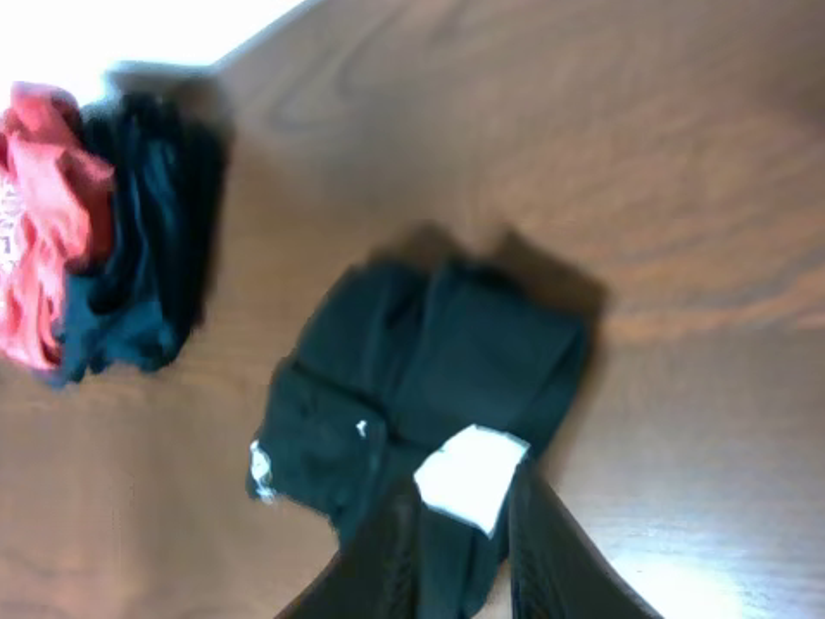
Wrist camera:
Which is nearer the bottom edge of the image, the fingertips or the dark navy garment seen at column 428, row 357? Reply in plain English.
The fingertips are closer to the bottom edge than the dark navy garment seen at column 428, row 357.
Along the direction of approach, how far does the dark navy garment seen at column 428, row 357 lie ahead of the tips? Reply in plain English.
Around 18.8 cm to go.
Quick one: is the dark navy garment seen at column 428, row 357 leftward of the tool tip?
Yes
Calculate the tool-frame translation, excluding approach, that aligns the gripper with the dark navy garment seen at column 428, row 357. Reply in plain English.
It's 1.8 cm left and 7.8 cm down in the gripper's frame.
